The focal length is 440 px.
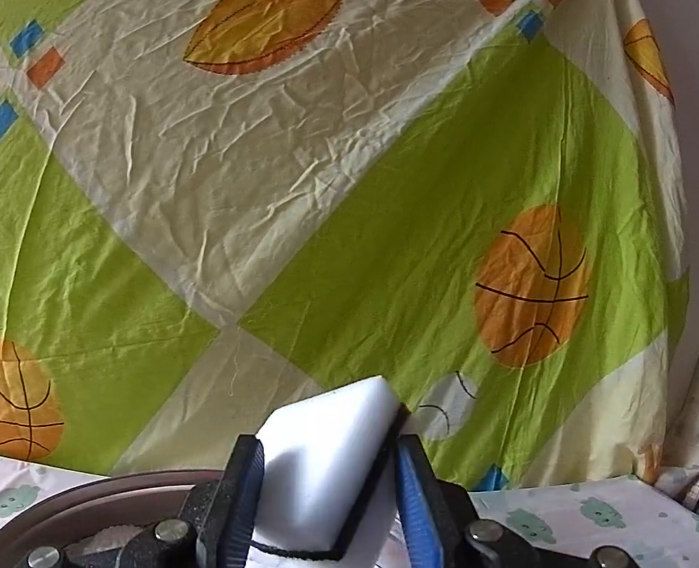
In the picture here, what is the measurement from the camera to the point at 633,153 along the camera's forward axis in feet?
1.309

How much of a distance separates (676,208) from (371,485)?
0.498 metres

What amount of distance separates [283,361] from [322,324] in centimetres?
5.0

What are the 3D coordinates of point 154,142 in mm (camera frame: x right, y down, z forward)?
(-170, -130, 347)

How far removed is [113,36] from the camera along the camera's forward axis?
1.103 feet

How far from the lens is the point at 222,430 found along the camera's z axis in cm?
39.2

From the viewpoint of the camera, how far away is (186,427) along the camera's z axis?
0.385 meters

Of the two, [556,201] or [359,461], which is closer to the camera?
[359,461]

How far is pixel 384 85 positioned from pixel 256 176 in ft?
0.481

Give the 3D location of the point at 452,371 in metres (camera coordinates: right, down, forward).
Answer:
(0.100, 0.083, 0.406)

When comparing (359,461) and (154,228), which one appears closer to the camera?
(359,461)

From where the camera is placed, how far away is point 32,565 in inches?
1.99

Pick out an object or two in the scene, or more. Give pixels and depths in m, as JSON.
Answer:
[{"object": "sponge", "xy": [332, 471], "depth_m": 0.103}]

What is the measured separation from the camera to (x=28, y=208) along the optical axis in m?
0.329

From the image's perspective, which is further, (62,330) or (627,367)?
(627,367)

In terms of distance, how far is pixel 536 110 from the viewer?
1.334ft

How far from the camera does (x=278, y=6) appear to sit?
1.176ft

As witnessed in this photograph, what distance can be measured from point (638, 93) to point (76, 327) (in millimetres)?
666
